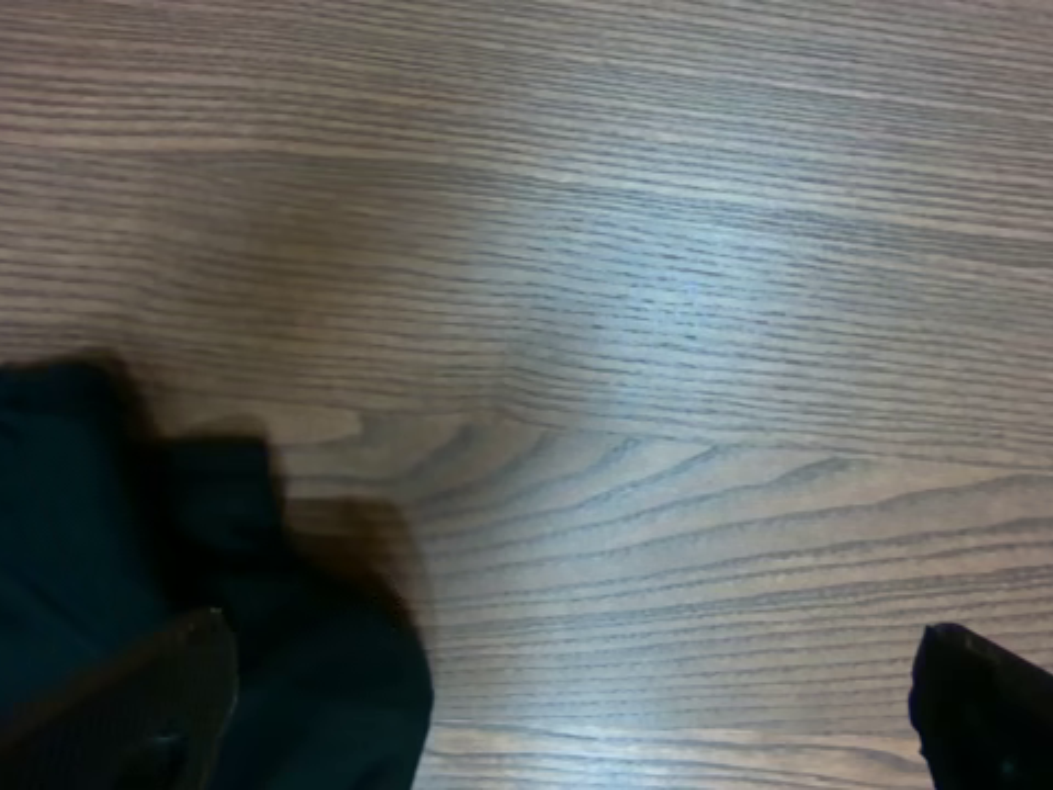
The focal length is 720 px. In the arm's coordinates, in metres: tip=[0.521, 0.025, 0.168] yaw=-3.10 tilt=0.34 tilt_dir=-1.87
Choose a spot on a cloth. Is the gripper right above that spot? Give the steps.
Cloth: pixel (64, 527)
Going straight down, the gripper lands at: (519, 425)
Gap right in the image ≈ -0.144 m
Gap up in the image ≈ -0.026 m
Image right, in the arm's axes = (cos(yaw), sin(yaw)) = (cos(-3.10), sin(-3.10)) = (-0.999, -0.042)
Image up, in the arm's axes = (-sin(yaw), cos(yaw)) = (0.042, -0.999)
Move = gap right × image right + gap up × image up = -0.144 × (-0.999, -0.042) + (-0.026) × (0.042, -0.999) = (0.143, 0.032) m
Target = tip + move = (0.521, 0.025) + (0.143, 0.032) = (0.664, 0.057) m
Length of the move = √(0.143² + 0.032²) = 0.147 m
Lined up (within 0.02 m)? 0.147 ≥ 0.02, so no
